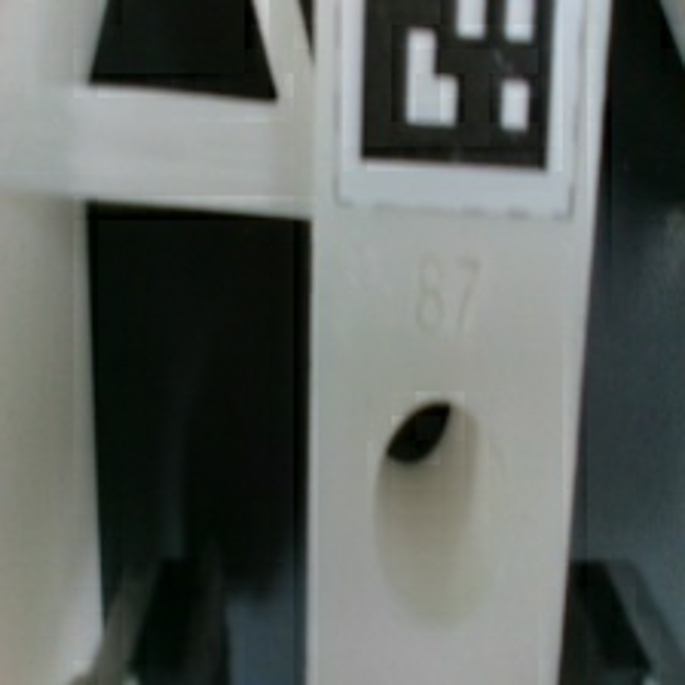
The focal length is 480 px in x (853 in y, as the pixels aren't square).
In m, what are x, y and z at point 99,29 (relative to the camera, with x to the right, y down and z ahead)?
(-0.039, -0.028, 0.077)

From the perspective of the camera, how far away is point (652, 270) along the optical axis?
8.2 centimetres

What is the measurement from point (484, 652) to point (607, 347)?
0.142ft

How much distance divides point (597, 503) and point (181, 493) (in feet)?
0.244

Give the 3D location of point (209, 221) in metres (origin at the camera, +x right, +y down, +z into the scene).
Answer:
(-0.023, -0.011, 0.081)

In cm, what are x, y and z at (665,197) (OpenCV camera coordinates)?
(5.3, -1.3, 8.1)

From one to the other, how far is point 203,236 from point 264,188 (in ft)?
0.075

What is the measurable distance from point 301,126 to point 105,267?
0.040 metres

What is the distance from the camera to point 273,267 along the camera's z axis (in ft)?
0.269

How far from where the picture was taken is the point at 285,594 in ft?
0.290

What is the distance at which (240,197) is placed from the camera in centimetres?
6.3

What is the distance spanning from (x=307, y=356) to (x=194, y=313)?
0.020 meters

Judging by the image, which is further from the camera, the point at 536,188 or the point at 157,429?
the point at 157,429

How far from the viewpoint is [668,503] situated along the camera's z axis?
0.285ft

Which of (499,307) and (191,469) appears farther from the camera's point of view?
(191,469)

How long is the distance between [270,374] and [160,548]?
27 mm

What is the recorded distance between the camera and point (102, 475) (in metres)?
0.086

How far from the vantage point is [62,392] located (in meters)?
0.078

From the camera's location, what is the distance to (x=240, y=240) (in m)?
0.081

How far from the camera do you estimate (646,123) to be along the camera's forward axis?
7.9 cm
